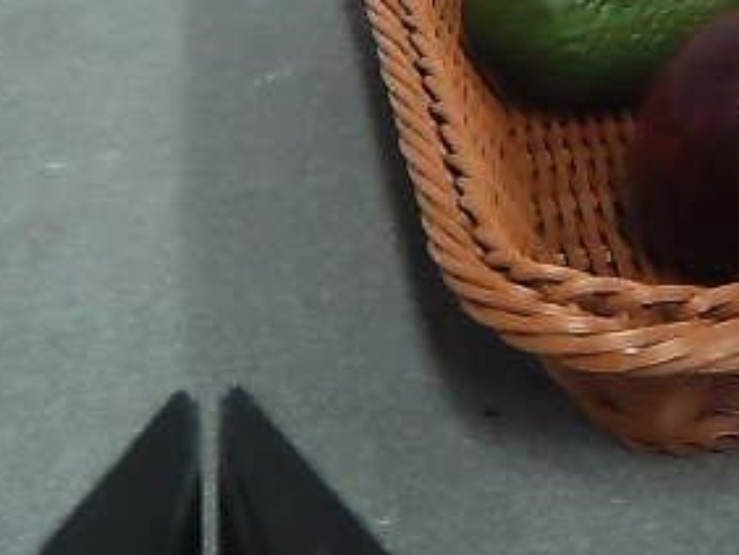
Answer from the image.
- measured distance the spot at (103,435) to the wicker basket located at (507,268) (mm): 109
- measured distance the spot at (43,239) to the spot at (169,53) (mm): 106
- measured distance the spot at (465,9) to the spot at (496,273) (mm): 140
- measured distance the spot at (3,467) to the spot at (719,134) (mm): 172
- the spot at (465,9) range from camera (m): 0.339
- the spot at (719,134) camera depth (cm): 25.9
